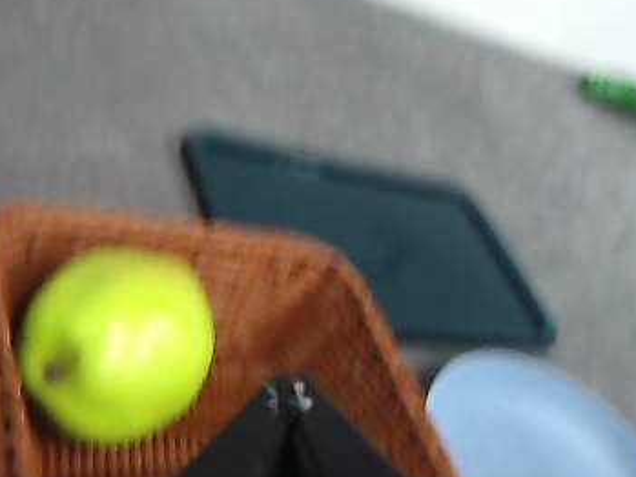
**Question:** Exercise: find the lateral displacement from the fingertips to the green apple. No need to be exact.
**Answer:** 6 cm to the left

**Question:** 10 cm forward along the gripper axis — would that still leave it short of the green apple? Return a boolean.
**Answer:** true

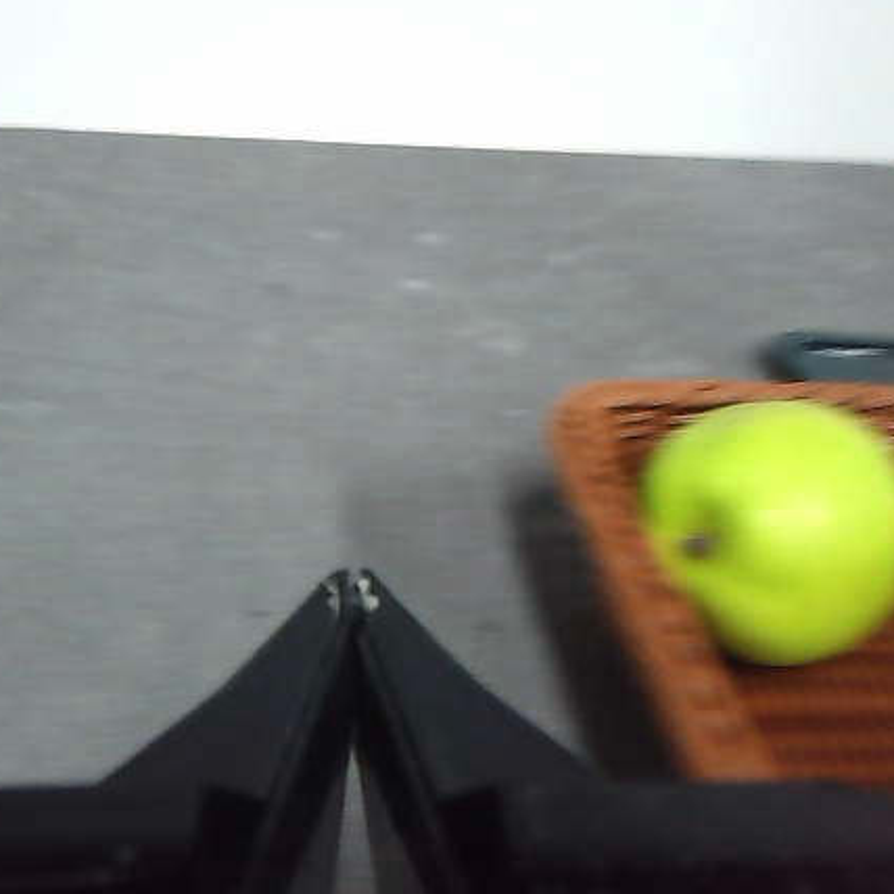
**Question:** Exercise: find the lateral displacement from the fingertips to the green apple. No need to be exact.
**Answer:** 11 cm to the right

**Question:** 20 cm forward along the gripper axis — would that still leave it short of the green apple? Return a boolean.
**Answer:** false

